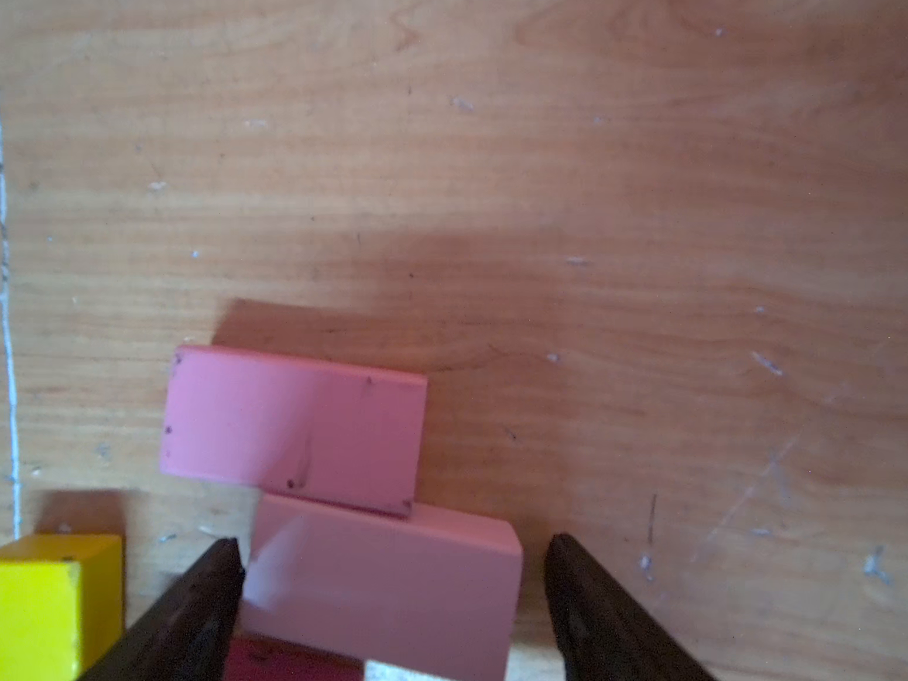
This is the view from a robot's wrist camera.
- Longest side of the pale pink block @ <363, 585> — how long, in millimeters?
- 58 millimeters.
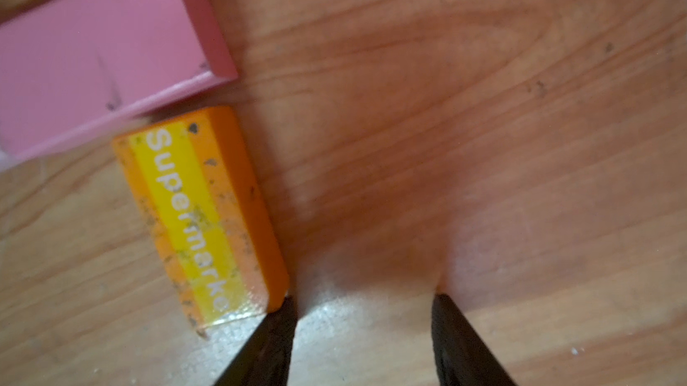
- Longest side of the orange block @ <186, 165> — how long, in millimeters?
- 57 millimeters.
